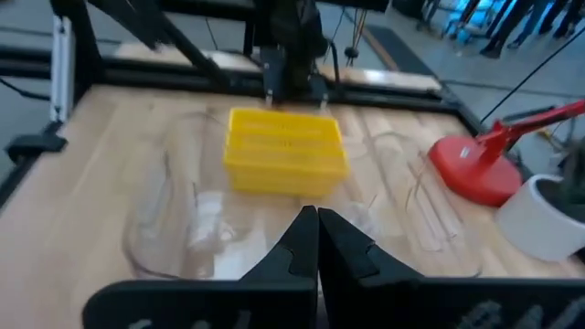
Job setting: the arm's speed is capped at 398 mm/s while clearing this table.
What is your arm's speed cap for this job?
398 mm/s
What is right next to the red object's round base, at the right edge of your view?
A white pot
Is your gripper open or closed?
My gripper looks closed, with its black fingers together.
How far back from the lens is the spot at pixel (500, 16), in m?
3.937 m
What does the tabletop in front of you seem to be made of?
Light-coloured wood
From the camera's point of view, how much farther is the spot at pixel (535, 94) than the spot at pixel (554, 206), in m?
2.841 m
What's the distance to the yellow basket at (285, 150) from the camera position, in m?
0.403 m
